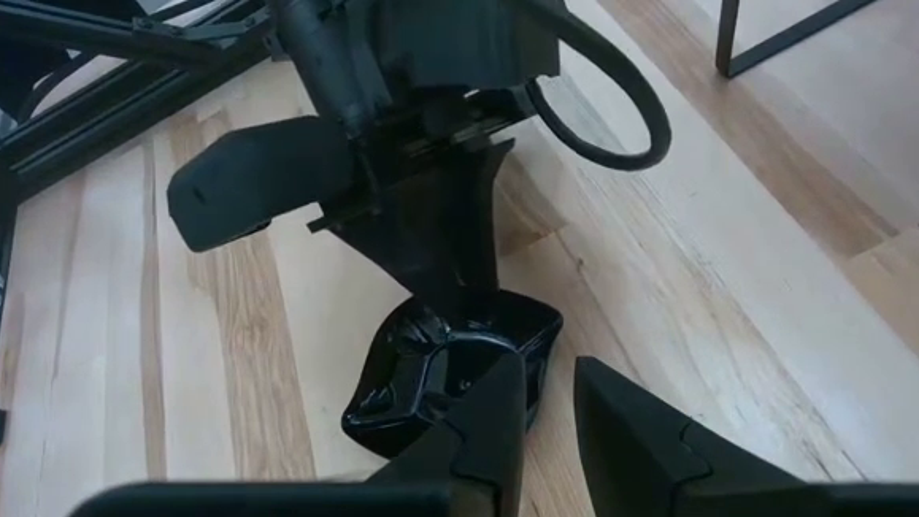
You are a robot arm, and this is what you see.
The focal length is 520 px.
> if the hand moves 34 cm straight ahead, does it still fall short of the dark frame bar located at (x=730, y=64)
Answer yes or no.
No.
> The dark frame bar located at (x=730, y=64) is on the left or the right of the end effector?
Right.
